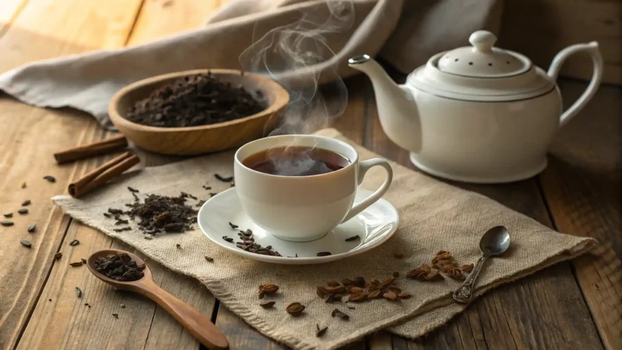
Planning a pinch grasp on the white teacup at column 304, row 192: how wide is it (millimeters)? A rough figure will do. 78
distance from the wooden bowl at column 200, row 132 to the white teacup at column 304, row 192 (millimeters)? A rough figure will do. 216
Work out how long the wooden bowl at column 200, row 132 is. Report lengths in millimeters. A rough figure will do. 160
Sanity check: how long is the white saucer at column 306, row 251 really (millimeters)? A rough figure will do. 148
